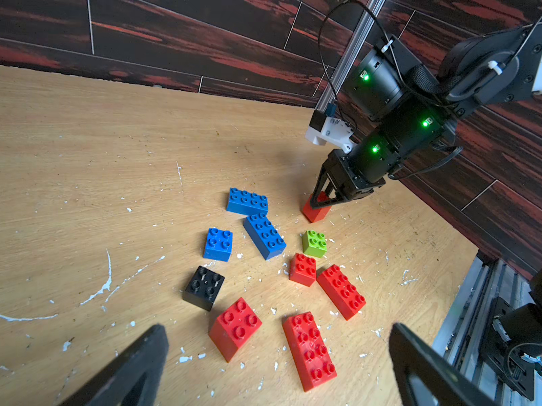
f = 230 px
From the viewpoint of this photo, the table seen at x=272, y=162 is 495 mm away.
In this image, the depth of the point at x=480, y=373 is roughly 327 mm.
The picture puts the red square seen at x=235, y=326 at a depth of 204 mm.
